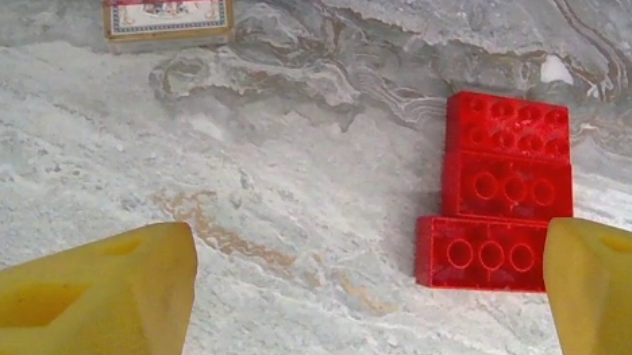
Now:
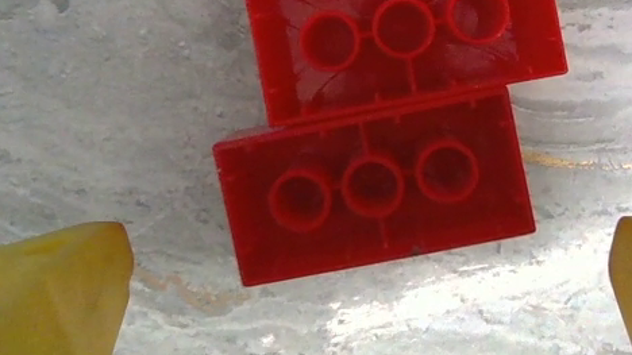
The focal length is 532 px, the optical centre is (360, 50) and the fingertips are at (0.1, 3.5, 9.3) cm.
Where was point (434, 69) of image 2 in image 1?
[522, 210]
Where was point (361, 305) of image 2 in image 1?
[451, 327]
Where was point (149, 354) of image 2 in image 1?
[334, 330]
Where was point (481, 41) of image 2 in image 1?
[542, 204]
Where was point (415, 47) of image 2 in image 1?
[517, 198]
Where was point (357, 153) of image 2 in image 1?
[488, 237]
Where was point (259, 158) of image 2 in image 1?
[447, 228]
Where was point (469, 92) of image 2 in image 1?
[536, 223]
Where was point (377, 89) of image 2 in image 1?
[500, 211]
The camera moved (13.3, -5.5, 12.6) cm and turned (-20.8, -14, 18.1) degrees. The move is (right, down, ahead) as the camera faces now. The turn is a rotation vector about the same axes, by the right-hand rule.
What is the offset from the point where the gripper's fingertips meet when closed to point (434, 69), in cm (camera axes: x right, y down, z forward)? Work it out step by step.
Same point in image 1: (522, 210)
Lens distortion: small
Corrected for the turn = (522, 210) rotated by (20.8, 14, -18.1) degrees = (687, -64)
Shift in x = 687 - 434 = 253 px
Pixels from centre = 687 - 360 = 327 px
Depth = (focal length * move right - pixels from centre * move ahead) / shift = (532 * 13.3 - 327 * 12.6) / 253 = (7075.6 - 4120.2) / 253 = 2955.4 / 253 = 11.7 cm
Right of the camera = (x - centre x) * depth / focal length = (434 - 360) * 11.7 / 532 = 1.6 cm
Down from the camera = (y - centre y) * depth / focal length = (69 - 50) * 11.7 / 532 = 0.4 cm
From the fingertips = (right, down, depth) - fingertips = (1.6, 0.4, 11.7) - (0.1, 3.5, 9.3) = (1.5, -3.1, 2.4) cm
Between the fingers? no
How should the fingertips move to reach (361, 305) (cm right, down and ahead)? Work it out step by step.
Same point in image 1: (451, 327)
Lens distortion: small
Corrected for the turn = (451, 327) rotated by (20.8, 14, -18.1) degrees = (629, 68)
Shift in x = 629 - 361 = 268 px
Pixels from centre = 629 - 360 = 269 px
Depth = (focal length * move right - pixels from centre * move ahead) / shift = (532 * 13.3 - 269 * 12.6) / 268 = (7075.6 - 3389.4) / 268 = 3686.2 / 268 = 13.8 cm
Right of the camera = (x - centre x) * depth / focal length = (361 - 360) * 13.8 / 532 = 0.0 cm
Down from the camera = (y - centre y) * depth / focal length = (305 - 50) * 13.8 / 532 = 6.6 cm
From the fingertips = (right, down, depth) - fingertips = (0.0, 6.6, 13.8) - (0.1, 3.5, 9.3) = (-0.1, 3.1, 4.5) cm
Between the fingers? no
